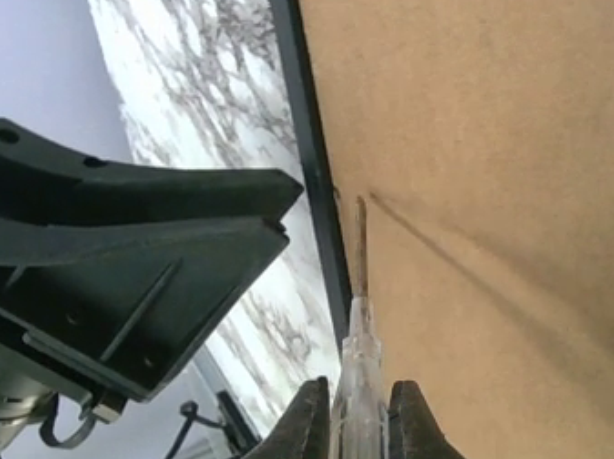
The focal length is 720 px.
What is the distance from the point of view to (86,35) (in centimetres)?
69.3

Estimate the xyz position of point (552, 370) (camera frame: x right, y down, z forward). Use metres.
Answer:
(0.056, 0.032, 0.157)

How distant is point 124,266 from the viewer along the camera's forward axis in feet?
0.817

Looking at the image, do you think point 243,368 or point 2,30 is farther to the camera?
point 2,30

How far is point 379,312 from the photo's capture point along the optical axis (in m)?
0.241

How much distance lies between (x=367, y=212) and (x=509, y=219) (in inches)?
2.92

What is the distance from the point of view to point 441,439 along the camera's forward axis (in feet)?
0.333

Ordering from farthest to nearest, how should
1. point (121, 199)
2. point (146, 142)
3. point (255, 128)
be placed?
point (146, 142), point (255, 128), point (121, 199)

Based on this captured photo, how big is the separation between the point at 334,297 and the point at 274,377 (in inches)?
9.03

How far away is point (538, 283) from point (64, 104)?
641 millimetres

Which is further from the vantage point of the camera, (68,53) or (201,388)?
(201,388)

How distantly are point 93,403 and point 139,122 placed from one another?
1.270ft

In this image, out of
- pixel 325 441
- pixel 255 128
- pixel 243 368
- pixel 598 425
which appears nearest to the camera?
pixel 325 441

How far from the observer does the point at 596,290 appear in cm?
13.4

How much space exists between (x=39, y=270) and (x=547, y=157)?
0.182m

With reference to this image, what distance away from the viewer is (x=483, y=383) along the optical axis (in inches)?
7.43

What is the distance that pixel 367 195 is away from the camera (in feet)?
0.719

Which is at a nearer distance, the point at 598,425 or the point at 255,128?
the point at 598,425

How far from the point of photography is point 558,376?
155mm

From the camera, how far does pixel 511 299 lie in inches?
6.42

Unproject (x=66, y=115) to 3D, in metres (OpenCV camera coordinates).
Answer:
(-0.225, -0.106, 0.721)

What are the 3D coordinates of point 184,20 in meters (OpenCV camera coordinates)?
(-0.061, -0.105, 0.383)

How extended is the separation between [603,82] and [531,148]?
0.99 inches
